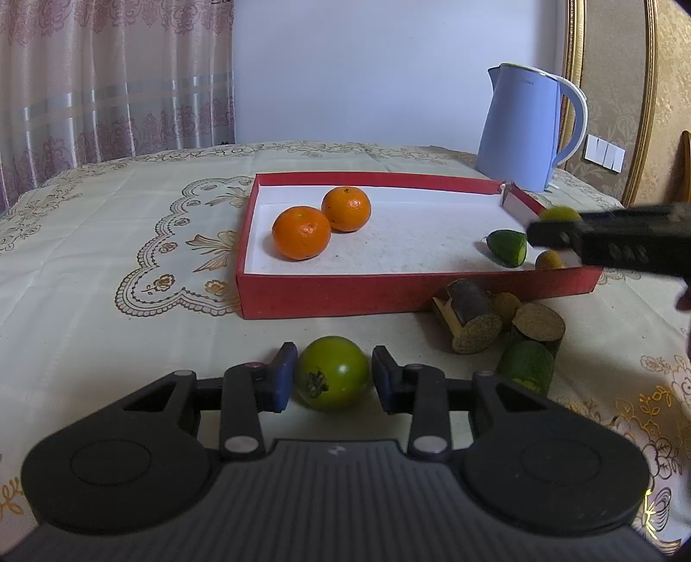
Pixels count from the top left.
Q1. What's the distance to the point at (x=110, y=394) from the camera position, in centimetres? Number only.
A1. 13.3

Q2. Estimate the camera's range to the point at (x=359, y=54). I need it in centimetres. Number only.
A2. 95.4

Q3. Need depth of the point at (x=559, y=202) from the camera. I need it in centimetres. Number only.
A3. 47.0

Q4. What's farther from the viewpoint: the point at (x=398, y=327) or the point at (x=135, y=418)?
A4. point at (x=398, y=327)

